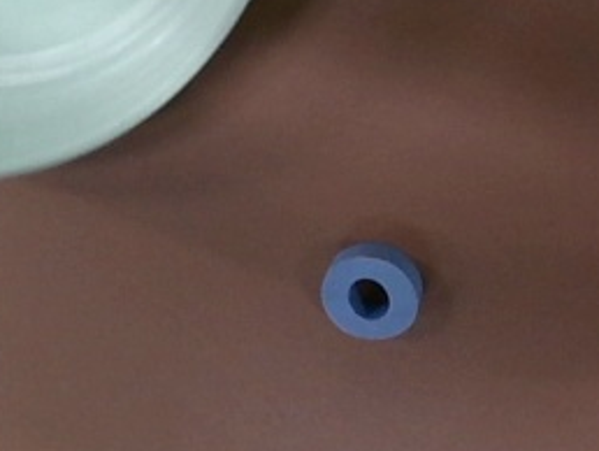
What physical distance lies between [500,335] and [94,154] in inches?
4.44

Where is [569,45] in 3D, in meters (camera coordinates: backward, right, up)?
(-0.189, 0.059, 0.039)

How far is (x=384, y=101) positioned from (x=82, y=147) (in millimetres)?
67

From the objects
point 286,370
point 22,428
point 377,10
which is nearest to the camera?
point 377,10

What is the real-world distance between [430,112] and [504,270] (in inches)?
1.74

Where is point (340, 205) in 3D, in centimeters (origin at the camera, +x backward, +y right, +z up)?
(-22.2, 1.0, 0.5)

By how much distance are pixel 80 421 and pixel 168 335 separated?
0.152ft

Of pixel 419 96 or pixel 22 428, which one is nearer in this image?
pixel 419 96

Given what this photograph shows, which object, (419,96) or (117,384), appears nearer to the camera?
(419,96)

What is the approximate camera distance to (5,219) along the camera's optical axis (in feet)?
0.83

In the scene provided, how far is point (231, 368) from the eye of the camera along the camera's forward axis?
0.835 feet

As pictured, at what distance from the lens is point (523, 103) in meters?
0.20

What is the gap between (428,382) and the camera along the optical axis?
0.24 m

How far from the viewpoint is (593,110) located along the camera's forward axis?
7.62 inches

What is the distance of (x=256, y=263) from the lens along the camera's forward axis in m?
0.24

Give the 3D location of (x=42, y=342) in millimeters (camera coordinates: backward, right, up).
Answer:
(-269, -72, -33)

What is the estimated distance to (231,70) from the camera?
8.45 inches

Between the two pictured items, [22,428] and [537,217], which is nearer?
[537,217]

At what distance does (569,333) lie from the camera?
8.67 inches

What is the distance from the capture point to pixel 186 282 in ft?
0.81

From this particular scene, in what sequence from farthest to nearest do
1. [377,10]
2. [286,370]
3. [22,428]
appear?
[22,428]
[286,370]
[377,10]

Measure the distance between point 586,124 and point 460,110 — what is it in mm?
29

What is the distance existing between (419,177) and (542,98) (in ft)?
0.12
